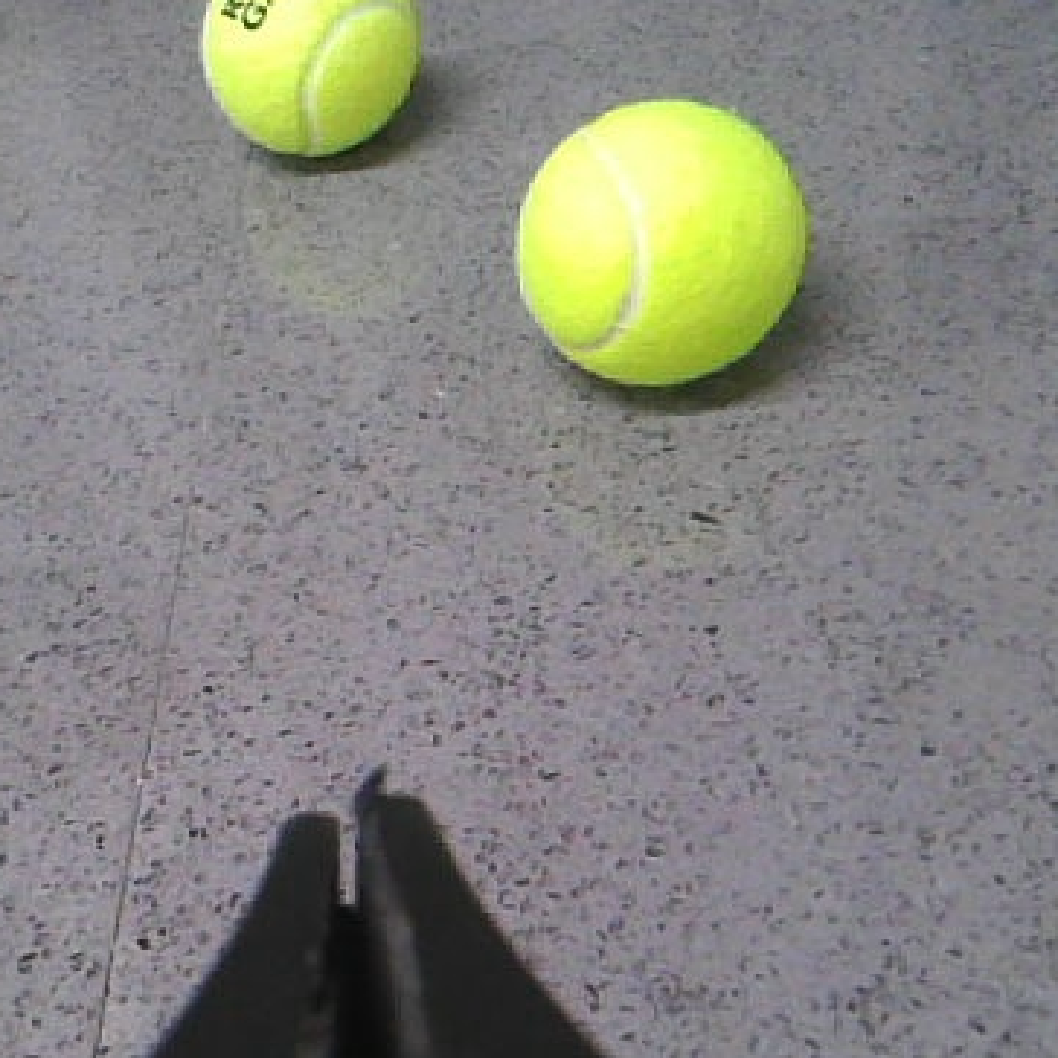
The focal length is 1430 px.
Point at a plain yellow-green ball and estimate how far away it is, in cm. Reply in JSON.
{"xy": [667, 228], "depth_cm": 31.8}
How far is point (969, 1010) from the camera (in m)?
0.24
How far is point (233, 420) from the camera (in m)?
0.38
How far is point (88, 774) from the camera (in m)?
0.30
